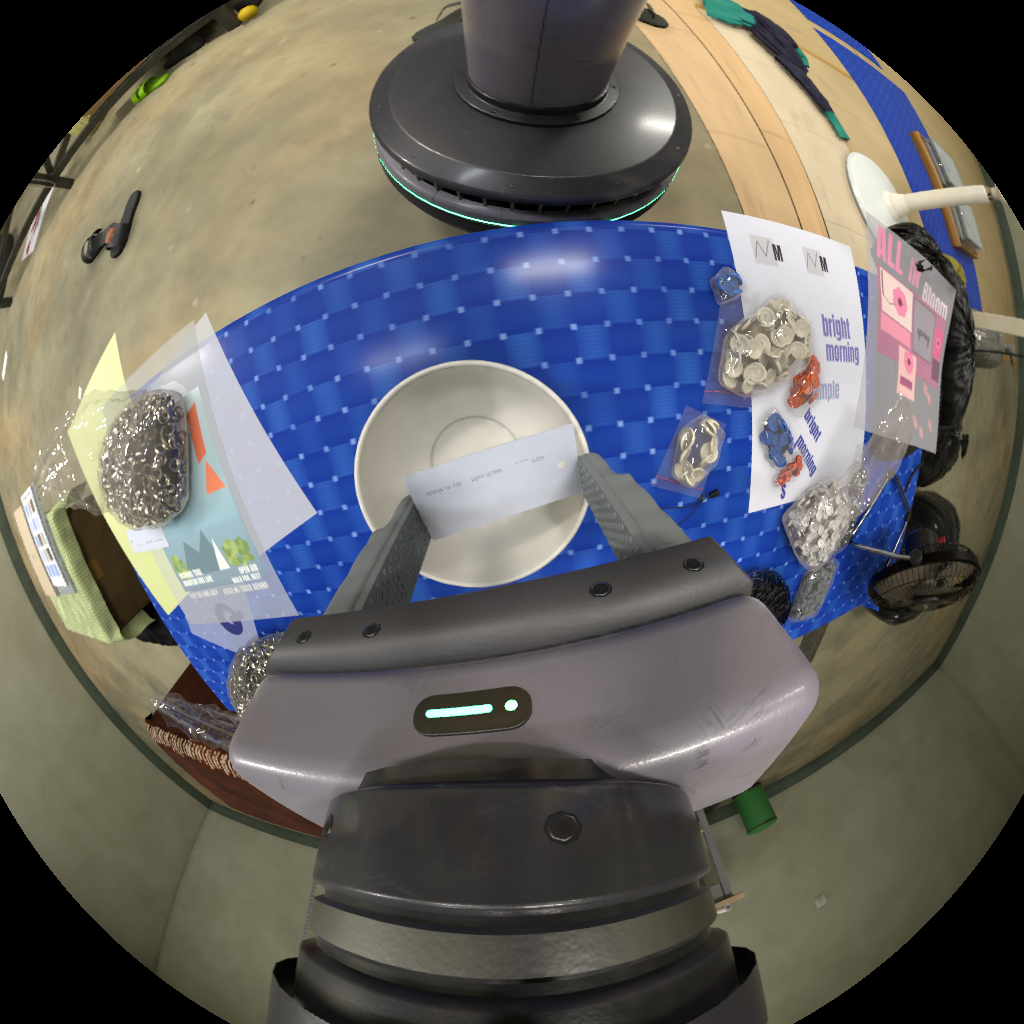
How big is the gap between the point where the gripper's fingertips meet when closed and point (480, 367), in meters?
0.074

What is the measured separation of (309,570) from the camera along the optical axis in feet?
1.019

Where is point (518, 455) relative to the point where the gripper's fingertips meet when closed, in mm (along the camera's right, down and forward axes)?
(8, -18, -18)

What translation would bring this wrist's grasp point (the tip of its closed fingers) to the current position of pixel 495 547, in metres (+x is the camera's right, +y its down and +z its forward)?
(-0.007, 0.036, 0.079)

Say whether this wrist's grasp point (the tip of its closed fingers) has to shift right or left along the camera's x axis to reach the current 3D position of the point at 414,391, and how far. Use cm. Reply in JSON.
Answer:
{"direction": "left", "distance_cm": 5.6}

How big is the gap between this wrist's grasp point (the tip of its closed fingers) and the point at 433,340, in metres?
0.141

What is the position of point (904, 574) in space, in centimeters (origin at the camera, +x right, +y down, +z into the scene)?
(50.3, 8.0, 24.1)

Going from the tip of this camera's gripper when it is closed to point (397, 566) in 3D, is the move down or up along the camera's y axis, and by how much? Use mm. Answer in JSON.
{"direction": "down", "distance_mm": 31}

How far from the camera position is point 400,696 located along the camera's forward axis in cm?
5.3

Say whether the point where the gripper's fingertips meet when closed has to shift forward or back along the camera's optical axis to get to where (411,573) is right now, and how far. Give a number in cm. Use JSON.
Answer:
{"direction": "back", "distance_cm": 4.0}

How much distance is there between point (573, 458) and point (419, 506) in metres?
0.081

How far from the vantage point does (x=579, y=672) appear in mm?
50

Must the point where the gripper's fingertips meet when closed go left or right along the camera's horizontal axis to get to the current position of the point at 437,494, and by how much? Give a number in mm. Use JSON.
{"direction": "left", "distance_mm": 32}

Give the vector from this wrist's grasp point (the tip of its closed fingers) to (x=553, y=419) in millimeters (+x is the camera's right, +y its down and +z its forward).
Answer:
(32, -51, 38)

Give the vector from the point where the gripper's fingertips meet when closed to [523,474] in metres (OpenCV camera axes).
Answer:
(0.011, -0.009, -0.011)

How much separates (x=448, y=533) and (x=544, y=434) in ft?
0.237

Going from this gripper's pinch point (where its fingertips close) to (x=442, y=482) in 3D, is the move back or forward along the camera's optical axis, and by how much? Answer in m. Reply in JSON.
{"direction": "back", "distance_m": 0.019}

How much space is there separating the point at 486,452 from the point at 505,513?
0.125ft

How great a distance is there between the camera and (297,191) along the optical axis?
1.308 feet

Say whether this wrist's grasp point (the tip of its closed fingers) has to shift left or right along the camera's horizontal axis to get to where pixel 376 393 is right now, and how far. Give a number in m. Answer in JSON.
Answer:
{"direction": "left", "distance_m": 0.101}
